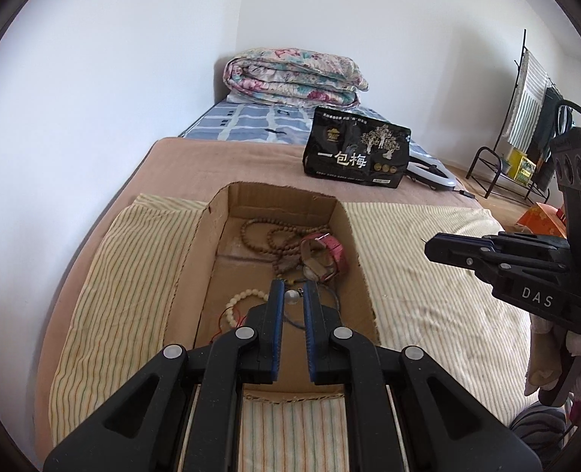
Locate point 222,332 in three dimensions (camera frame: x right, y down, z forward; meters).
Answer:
(-0.070, 0.099, 0.217)

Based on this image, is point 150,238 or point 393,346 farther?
point 150,238

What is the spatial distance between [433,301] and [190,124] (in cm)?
90.7

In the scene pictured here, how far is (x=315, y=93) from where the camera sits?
1025 mm

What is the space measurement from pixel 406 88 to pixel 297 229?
1.75m

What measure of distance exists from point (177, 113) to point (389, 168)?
2.126 feet

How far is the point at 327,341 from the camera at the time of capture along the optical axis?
7.9cm

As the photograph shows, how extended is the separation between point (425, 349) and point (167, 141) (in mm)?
682

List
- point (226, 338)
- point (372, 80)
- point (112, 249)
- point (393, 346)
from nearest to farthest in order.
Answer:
1. point (226, 338)
2. point (393, 346)
3. point (112, 249)
4. point (372, 80)

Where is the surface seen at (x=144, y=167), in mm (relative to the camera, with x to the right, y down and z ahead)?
(-326, -150, 430)

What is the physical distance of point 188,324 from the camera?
7.68 inches

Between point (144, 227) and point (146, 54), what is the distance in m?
0.41

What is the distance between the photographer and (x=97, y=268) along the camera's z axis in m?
0.24

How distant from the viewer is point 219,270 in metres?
0.28

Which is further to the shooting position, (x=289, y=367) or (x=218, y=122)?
(x=218, y=122)

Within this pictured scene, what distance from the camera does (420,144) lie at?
1.70 m

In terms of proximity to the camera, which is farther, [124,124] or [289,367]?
[124,124]

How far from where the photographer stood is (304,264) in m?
0.29

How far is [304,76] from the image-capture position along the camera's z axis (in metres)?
0.96

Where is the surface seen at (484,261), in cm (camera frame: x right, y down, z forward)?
(12.4, 1.8, 10.9)

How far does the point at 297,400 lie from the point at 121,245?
29.9 cm

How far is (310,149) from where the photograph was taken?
0.45m

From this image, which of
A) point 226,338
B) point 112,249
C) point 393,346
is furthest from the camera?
point 112,249
